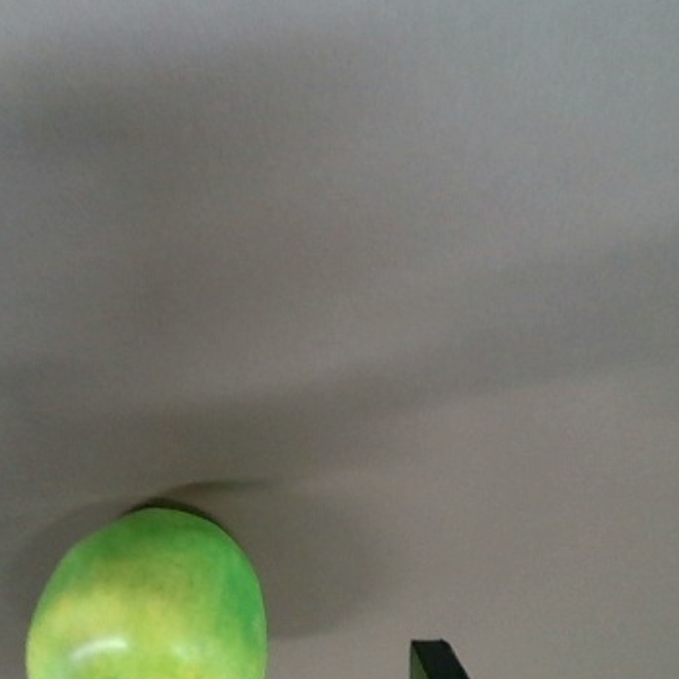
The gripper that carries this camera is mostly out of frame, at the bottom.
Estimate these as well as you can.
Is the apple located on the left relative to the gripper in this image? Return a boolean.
true

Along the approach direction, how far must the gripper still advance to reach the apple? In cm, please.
6.1

